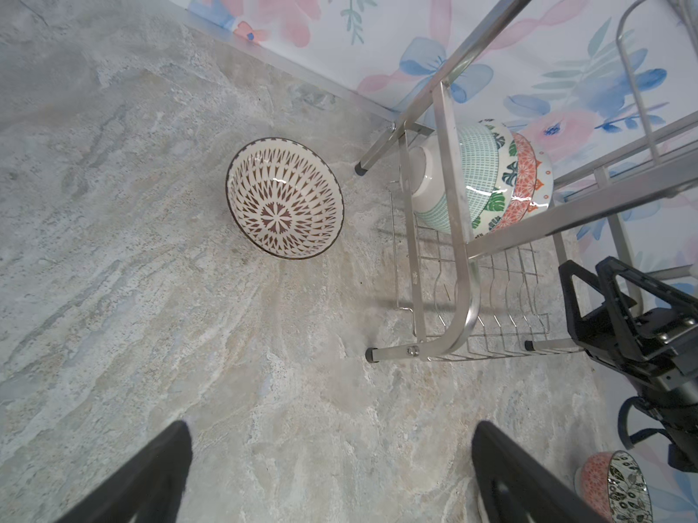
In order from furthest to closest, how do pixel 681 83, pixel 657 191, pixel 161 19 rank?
pixel 681 83 → pixel 161 19 → pixel 657 191

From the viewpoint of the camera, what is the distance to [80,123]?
250 mm

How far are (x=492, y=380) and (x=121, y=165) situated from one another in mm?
509

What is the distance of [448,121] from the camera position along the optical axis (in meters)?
0.26

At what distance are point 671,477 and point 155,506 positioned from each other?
2.740 ft

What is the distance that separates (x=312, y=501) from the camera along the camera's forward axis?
0.27 meters

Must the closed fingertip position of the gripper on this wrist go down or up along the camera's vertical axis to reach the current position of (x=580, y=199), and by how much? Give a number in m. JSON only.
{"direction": "up", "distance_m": 0.085}

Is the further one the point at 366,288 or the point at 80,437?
the point at 366,288

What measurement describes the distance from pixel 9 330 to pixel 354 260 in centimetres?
30.2

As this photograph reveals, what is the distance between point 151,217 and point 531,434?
1.840 feet

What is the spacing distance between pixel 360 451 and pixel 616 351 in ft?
0.86

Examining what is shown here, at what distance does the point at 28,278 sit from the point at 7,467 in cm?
12.0

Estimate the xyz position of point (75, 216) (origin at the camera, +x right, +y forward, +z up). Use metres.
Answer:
(-0.226, 0.232, 0.034)

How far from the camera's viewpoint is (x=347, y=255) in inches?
14.11

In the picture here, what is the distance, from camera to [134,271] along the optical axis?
9.58 inches

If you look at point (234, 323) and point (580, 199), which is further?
point (234, 323)

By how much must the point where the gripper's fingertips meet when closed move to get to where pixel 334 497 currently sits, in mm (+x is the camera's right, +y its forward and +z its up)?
(-9, 187, -162)

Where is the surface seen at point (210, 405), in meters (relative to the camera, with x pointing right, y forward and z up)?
(-0.121, 0.247, -0.118)

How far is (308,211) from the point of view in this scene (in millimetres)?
321

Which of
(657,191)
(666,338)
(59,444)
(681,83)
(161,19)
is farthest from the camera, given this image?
(681,83)

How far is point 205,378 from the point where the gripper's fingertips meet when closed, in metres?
0.20

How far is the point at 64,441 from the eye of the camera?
0.643ft

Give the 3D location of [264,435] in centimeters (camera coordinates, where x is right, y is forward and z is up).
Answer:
(-7.8, 26.2, -15.0)

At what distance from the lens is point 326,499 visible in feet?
0.90

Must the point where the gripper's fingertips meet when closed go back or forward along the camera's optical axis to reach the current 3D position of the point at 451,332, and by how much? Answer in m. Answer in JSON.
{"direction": "forward", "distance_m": 0.141}

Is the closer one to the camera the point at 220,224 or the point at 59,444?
the point at 59,444

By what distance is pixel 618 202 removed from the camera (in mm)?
156
